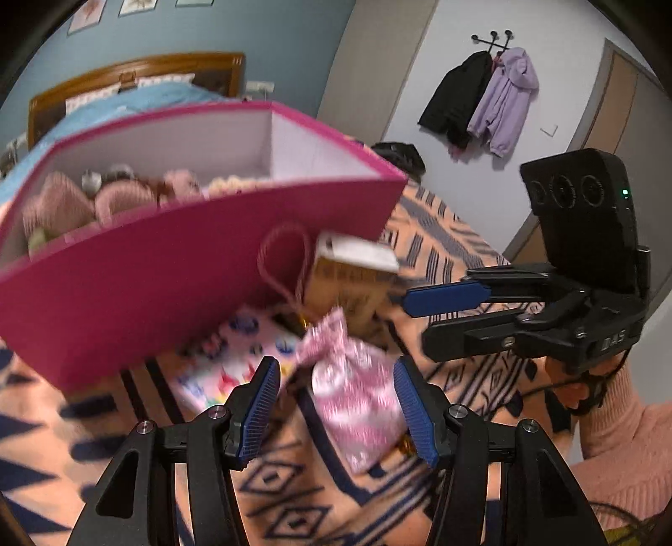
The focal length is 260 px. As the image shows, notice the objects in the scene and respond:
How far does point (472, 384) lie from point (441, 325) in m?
0.143

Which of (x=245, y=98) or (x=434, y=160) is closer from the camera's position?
(x=434, y=160)

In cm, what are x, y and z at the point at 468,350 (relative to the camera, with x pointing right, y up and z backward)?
(5.6, -2.3, -9.9)

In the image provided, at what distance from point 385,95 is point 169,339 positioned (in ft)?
6.618

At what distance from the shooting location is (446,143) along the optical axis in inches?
50.64

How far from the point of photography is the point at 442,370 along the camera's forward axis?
20.5 cm

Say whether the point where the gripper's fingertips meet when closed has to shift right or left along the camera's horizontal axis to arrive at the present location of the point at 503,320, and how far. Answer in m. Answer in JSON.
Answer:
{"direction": "right", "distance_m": 0.072}

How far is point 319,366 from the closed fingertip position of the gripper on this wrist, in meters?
0.018

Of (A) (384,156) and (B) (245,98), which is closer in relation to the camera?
(A) (384,156)

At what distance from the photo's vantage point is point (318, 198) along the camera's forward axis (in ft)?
0.455

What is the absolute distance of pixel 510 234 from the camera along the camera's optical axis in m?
1.190

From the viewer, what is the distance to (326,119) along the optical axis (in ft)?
6.381

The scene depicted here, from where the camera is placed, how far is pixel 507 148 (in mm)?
965

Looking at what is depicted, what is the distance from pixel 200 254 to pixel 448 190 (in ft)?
5.328

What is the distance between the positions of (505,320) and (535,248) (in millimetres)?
1448

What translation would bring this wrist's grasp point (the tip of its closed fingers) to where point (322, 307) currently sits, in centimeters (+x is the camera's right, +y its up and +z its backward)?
(-0.9, 2.8, -3.6)

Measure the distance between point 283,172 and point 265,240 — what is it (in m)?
0.207

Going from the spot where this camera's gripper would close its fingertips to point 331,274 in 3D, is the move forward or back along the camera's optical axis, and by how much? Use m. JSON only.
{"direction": "forward", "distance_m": 0.020}

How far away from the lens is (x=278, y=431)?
139 mm

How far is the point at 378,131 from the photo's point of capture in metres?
1.611

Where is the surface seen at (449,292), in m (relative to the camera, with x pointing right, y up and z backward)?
(0.069, 0.003, -0.149)

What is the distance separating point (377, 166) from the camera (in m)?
0.196

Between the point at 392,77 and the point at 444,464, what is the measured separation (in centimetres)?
207.1

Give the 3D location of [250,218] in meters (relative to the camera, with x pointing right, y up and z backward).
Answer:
(-0.043, 0.038, -0.117)

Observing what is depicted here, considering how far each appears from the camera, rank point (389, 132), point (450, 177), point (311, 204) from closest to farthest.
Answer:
point (311, 204) < point (450, 177) < point (389, 132)

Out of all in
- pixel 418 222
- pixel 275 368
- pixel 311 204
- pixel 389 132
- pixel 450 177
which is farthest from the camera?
pixel 389 132

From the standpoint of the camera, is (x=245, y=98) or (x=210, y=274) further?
(x=245, y=98)
